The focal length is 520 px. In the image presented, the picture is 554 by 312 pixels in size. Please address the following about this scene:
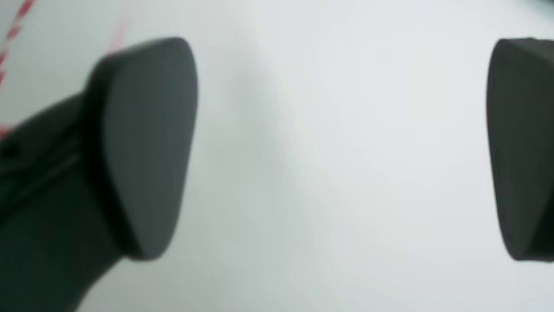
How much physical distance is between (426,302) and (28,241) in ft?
0.734

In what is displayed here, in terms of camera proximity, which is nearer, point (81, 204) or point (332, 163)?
point (81, 204)

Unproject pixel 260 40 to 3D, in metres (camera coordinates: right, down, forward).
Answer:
(-0.010, -0.078, 0.348)

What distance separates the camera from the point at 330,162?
30.0 centimetres

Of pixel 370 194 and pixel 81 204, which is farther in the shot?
pixel 370 194

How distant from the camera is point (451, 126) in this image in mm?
293

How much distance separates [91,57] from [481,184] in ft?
0.872

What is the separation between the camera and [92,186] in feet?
0.280

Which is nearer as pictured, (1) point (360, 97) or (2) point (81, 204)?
(2) point (81, 204)

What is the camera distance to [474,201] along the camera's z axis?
0.902ft

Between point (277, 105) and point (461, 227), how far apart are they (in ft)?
0.432

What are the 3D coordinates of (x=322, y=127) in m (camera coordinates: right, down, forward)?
(0.028, -0.017, 0.310)

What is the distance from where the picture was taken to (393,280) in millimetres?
268

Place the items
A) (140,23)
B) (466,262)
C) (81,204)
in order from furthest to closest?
(140,23), (466,262), (81,204)

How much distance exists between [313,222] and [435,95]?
106mm

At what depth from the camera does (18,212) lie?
7.4 centimetres

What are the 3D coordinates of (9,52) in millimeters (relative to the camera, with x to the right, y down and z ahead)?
(-180, -72, 379)

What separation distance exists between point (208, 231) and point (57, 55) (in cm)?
17.1

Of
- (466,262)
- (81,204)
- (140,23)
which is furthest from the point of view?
(140,23)

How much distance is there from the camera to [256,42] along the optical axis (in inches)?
13.68

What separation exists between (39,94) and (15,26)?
67 mm

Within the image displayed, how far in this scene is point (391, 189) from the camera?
28.6 cm

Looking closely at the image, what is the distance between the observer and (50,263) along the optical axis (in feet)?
0.263
